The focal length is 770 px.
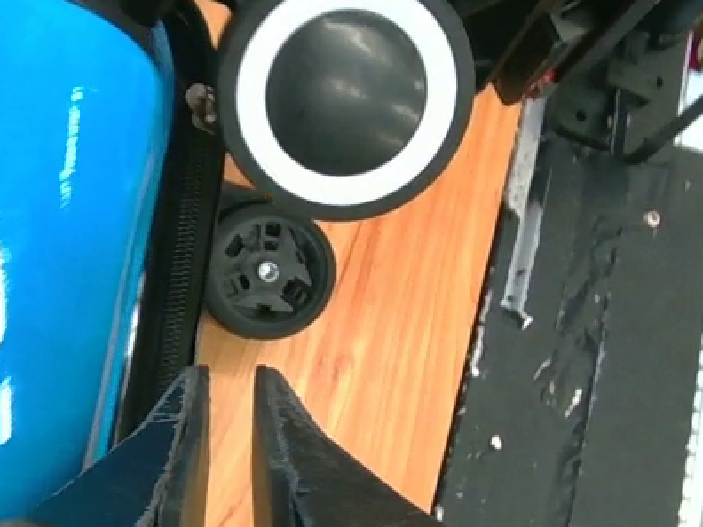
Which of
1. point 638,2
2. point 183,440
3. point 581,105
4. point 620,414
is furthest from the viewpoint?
point 581,105

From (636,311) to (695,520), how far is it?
102 mm

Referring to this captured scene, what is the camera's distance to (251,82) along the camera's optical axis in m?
0.15

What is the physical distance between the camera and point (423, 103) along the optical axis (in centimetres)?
16.0

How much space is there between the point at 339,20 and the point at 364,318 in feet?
0.73

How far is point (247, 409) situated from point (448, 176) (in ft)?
0.51

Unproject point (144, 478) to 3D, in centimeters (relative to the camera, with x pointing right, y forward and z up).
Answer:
(-2.4, 8.6, -2.5)

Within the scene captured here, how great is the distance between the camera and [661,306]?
41.2 cm

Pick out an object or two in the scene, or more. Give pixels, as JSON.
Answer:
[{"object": "white ring", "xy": [343, 86]}]

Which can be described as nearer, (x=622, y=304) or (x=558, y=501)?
(x=558, y=501)

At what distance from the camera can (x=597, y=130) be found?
1.402 feet

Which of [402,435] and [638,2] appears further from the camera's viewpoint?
[402,435]

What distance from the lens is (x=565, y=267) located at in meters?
0.40

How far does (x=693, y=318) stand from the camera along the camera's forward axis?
41.6cm

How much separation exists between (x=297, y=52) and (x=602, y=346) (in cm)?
28.7

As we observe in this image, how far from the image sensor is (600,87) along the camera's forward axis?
43.5 centimetres

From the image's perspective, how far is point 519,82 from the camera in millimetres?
240

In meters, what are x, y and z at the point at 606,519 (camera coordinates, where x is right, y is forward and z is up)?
(0.115, 0.368, -0.118)
